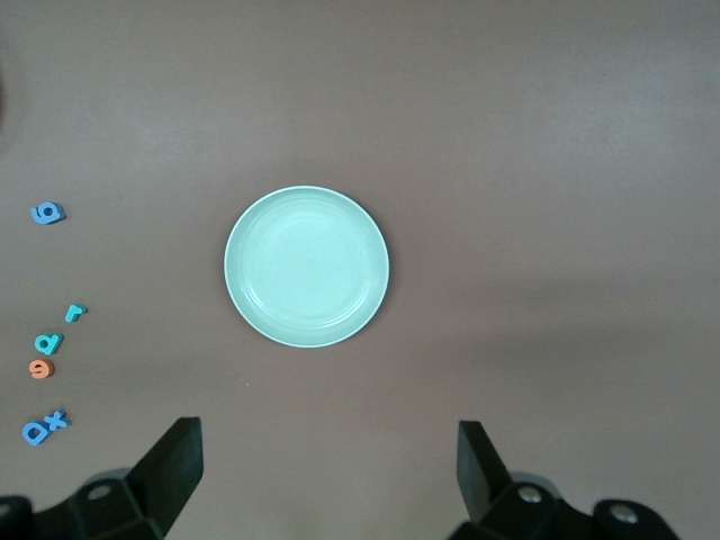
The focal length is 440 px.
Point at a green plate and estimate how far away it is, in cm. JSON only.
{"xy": [306, 267], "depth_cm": 54.5}
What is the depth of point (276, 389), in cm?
58.2
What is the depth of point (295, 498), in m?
0.612
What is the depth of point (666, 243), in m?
0.547
